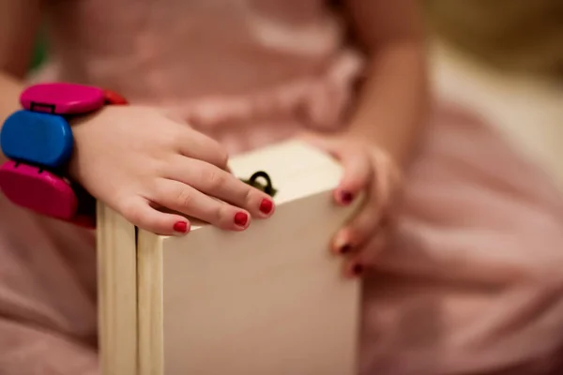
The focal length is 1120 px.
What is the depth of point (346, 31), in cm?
84.4
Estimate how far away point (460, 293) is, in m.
0.758
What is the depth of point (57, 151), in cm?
60.8
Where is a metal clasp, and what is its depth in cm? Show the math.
Position in the image: (261, 186)
Edges: (251, 176), (277, 191)
Apparent size = √((277 - 251)² + (191 - 176)²) = 30 px
Actual size ≈ 1.7 cm
Depth = focal length × actual size / apparent size = 1120 × 1.7 / 30 = 63.5 cm
